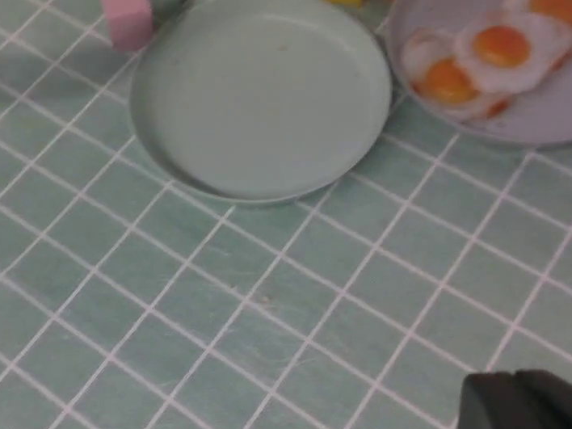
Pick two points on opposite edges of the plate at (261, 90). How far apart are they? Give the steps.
Real size ~ 18.5 cm
Edge pixels: (142, 57), (377, 135)
Size in the image = sqrt((377 - 142)**2 + (135 - 57)**2) = 248 px
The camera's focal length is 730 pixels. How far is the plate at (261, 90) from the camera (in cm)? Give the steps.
Distance = focal length * real size / size in the image = 730 * 18.5 / 248 = 54.5 cm
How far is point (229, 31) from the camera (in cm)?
57.0
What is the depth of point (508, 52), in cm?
51.8
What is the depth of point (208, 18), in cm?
56.9
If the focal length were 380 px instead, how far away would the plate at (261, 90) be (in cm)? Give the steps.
Distance = focal length * real size / size in the image = 380 * 18.5 / 248 = 28.3 cm
